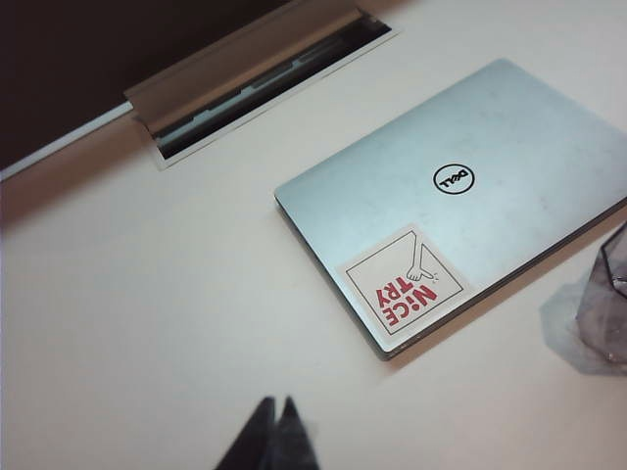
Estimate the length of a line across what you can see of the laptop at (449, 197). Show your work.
Actual size ≈ 32.5 cm
Edge pixels: (329, 276), (585, 109)
Apparent size = √((585 - 329)² + (276 - 109)²) = 306 px
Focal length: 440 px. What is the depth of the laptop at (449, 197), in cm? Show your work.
Distance from the camera = focal length · actual size / apparent size = 440 · 32.5 / 306 = 46.7 cm
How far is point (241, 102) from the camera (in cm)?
63.3
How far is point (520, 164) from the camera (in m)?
0.451
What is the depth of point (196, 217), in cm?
52.9
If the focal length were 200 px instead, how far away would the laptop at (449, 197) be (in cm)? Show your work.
Distance from the camera = focal length · actual size / apparent size = 200 · 32.5 / 306 = 21.2 cm
